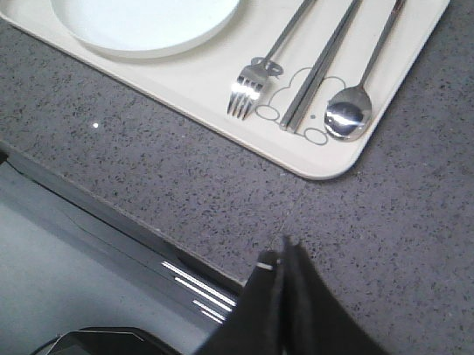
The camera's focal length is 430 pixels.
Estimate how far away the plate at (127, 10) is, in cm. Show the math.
True size: about 16.9 cm
Edges: (54, 11), (233, 11)
Size in the image = 233 - 54 = 179 px
Distance from the camera = focal length * true size / size in the image = 430 * 16.9 / 179 = 40.6 cm
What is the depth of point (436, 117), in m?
0.364
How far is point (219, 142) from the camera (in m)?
0.350
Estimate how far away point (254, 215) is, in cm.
32.0
